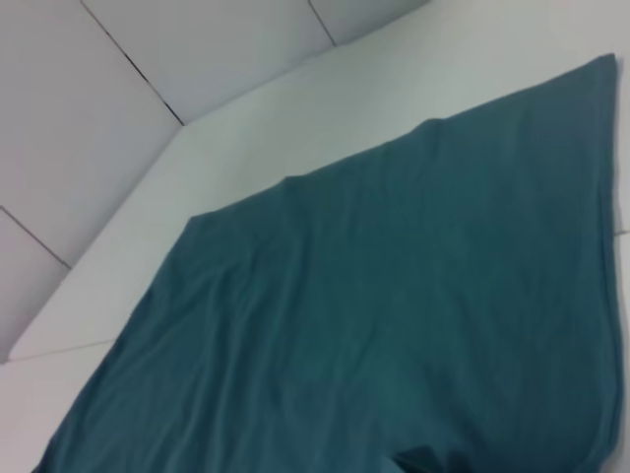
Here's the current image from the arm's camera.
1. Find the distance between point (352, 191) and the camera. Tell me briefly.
Maybe 0.599m.
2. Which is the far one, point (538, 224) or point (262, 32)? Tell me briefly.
Point (262, 32) is deeper.
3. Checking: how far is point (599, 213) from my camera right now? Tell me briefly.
0.390m, roughly.
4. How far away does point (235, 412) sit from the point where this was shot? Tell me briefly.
Looks like 0.458m.
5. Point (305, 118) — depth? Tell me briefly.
Depth: 0.840m.
